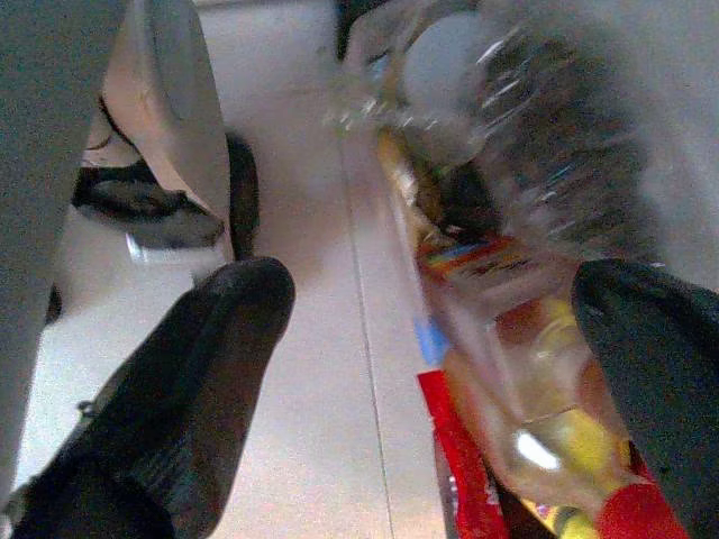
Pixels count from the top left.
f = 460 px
(1) Taking 15 centimetres as the threshold, is point 494,271 beyond it from the camera?
Solution: Yes
(2) Which is closest to the camera between point 349,493 and point 409,161?
Solution: Point 409,161
(3) Point 280,463 and point 426,162: which of them is farther from the lens?
Solution: Point 280,463
